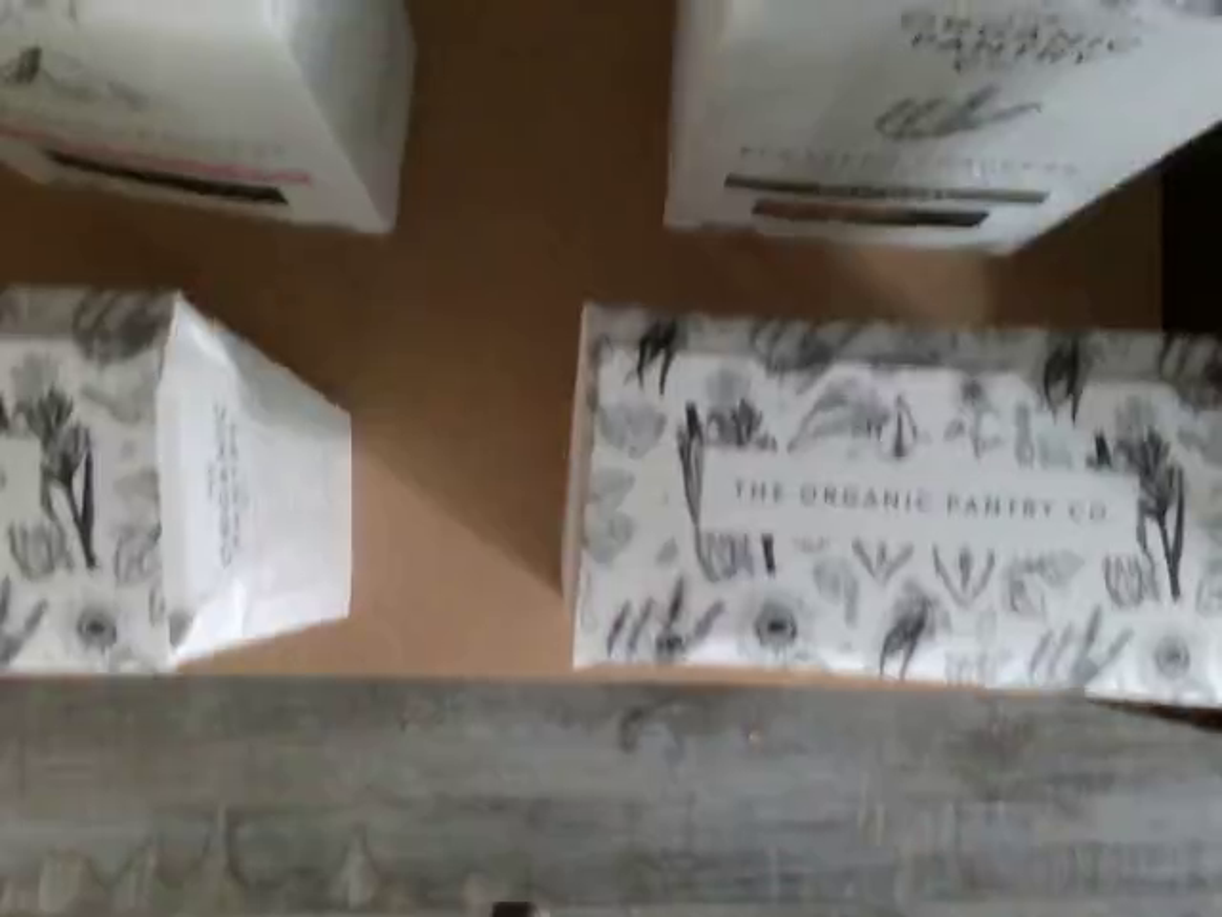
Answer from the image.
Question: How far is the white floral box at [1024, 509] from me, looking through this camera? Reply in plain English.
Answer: The scene depth at the white floral box at [1024, 509] is 20 cm.

